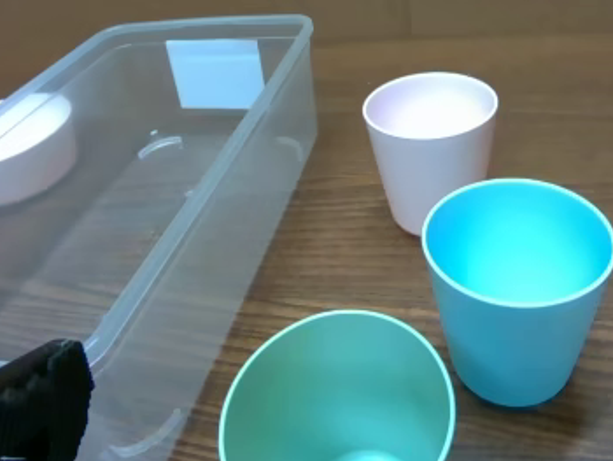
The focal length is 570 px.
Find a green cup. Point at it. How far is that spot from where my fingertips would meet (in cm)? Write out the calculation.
Where the fingertips would meet: at (349, 375), depth ~ 9.5 cm
Green cup: at (338, 416), depth ~ 23.1 cm
Ahead = object depth - fingertip depth = 23.1 - 9.5 = 13.6 cm
Right of the fingertips ~ -0.5 cm
Down from the fingertips ~ 6.7 cm
Total distance = sqrt(ahead**2 + right**2 + down**2) = sqrt(13.6**2 + (-0.5)**2 + 6.7**2) = 15.2 cm
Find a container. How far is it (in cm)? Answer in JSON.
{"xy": [107, 263], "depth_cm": 37.9}
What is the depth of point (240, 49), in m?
0.45
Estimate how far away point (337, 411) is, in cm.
22.9
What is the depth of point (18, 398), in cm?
7.7
